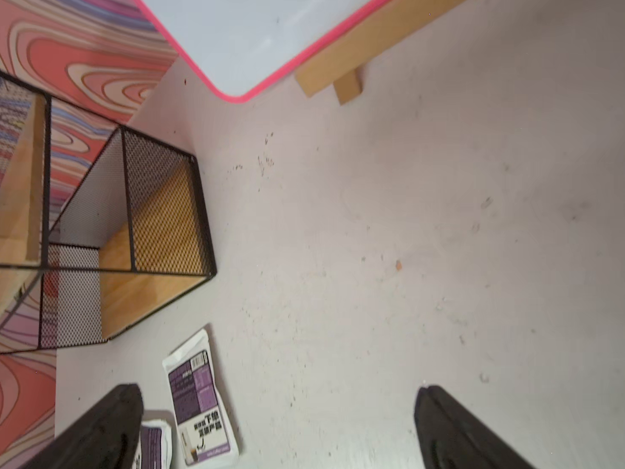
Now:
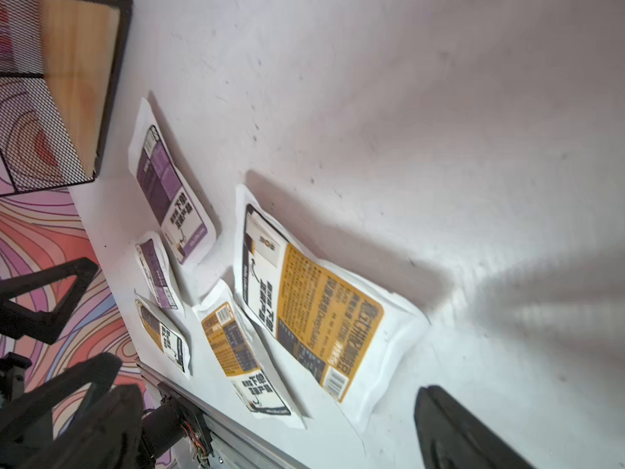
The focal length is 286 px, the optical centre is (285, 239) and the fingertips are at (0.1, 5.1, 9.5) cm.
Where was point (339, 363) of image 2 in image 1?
out of view
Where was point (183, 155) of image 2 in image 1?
[224, 379]
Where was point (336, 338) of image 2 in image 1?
out of view
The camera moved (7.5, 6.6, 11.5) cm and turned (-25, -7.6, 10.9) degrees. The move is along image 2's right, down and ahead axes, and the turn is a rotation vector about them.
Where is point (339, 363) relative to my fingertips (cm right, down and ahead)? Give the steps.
Match in image 1: out of view, so can't triangulate
Estimated depth ≈ 15.9 cm
Right of the camera ≈ 3.1 cm
Down from the camera ≈ 6.4 cm
From the fingertips = (right, down, depth) - fingertips = (3.1, 6.4, 15.9) - (0.1, 5.1, 9.5) = (3.0, 1.3, 6.4) cm
If I closed now, would that point be between the fingertips? no
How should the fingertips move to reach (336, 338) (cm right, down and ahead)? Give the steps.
Match in image 1: out of view, so can't triangulate
Estimated depth ≈ 15.3 cm
Right of the camera ≈ 2.8 cm
Down from the camera ≈ 4.9 cm
From the fingertips = (right, down, depth) - fingertips = (2.8, 4.9, 15.3) - (0.1, 5.1, 9.5) = (2.7, -0.2, 5.8) cm
If I closed now, would that point be between the fingertips? no
